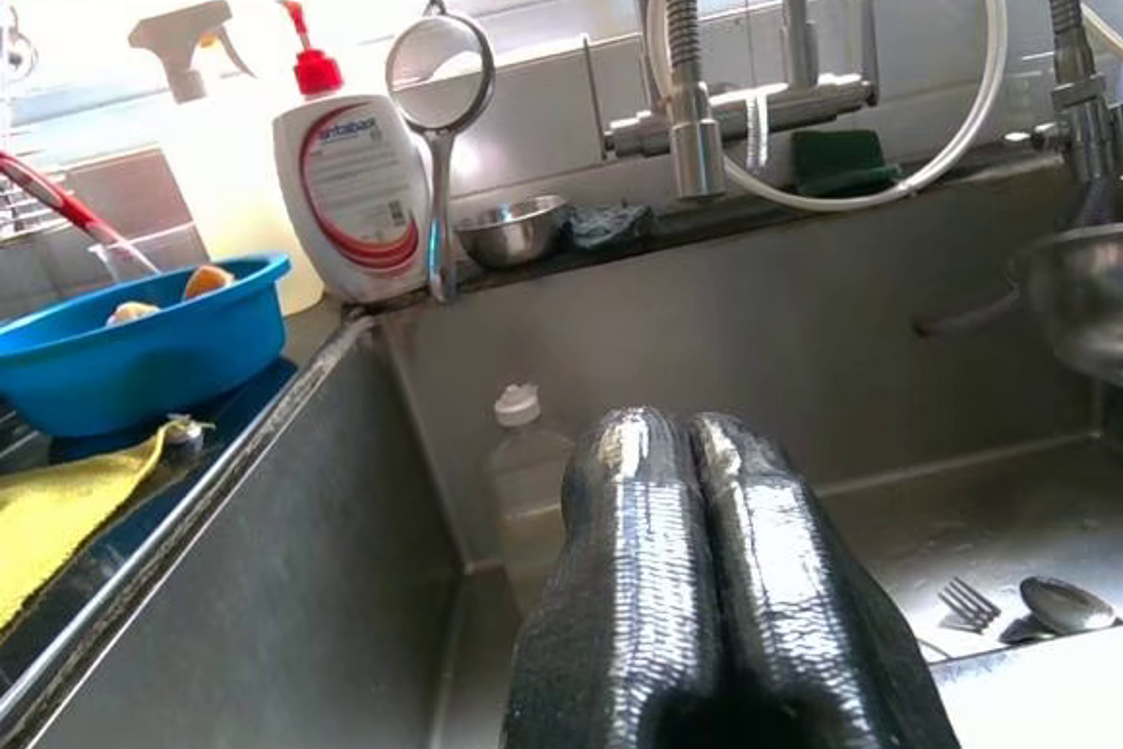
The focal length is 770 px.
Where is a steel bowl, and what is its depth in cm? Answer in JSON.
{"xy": [510, 235], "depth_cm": 52.5}
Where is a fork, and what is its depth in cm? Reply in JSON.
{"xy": [971, 606], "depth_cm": 48.5}
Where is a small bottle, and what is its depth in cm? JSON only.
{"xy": [527, 463], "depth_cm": 51.3}
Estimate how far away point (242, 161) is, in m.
0.515
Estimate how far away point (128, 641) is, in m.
0.236
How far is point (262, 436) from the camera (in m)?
0.355
